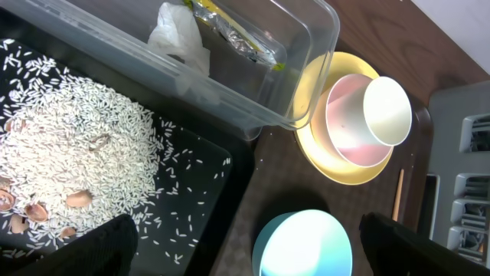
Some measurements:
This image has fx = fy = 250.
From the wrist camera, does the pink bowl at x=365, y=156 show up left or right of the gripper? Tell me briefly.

Confirmed: right.

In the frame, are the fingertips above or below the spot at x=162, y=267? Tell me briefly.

In the frame, the fingertips are above the spot at x=162, y=267.

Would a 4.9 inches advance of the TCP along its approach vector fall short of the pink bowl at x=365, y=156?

Yep.

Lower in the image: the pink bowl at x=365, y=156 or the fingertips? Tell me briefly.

The fingertips are lower in the image.

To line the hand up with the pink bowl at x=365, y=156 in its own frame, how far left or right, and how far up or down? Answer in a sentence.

Move the gripper 5.9 inches right and 3.3 inches down.

